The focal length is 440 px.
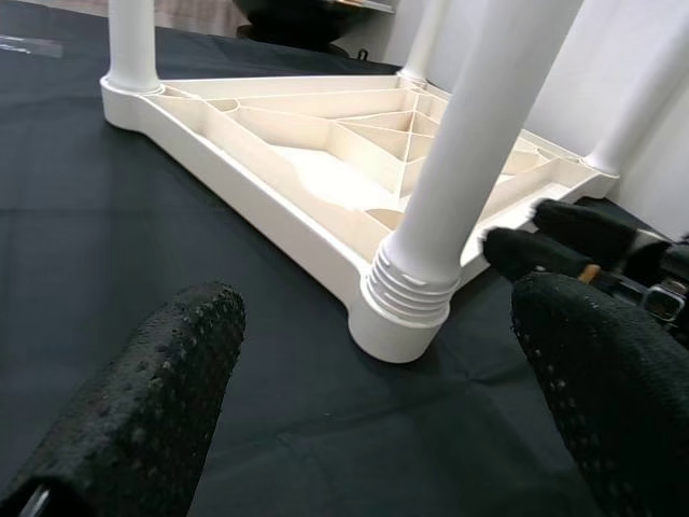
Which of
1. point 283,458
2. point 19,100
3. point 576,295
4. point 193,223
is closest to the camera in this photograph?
point 576,295

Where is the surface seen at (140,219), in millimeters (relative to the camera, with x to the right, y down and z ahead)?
(-132, -24, 274)

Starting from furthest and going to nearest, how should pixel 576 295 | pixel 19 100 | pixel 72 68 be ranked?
pixel 72 68
pixel 19 100
pixel 576 295

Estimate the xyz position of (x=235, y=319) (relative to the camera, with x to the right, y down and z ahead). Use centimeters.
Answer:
(-2.5, 1.4, 9.5)

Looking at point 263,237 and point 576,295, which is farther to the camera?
point 263,237

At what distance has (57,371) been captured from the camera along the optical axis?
0.179 metres

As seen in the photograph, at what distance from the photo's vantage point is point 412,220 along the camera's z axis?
0.201m

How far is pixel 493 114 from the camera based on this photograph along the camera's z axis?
0.544 ft

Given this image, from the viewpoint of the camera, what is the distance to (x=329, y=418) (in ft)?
0.641

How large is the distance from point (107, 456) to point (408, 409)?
17.5 cm

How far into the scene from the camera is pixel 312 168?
398mm

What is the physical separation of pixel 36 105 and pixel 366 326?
336 mm

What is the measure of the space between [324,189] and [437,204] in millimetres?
190

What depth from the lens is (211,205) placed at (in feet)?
1.007

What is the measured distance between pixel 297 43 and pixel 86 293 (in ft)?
2.773

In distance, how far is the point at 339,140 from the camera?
1.413 ft

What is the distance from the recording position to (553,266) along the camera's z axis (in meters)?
0.228

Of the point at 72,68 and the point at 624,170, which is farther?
the point at 624,170

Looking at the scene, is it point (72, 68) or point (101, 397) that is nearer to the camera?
point (101, 397)

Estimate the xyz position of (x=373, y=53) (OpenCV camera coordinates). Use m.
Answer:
(0.054, -0.456, 0.974)

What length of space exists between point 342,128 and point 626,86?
0.410m

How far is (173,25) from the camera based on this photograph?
3.499 ft

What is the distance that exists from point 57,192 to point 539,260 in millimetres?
293
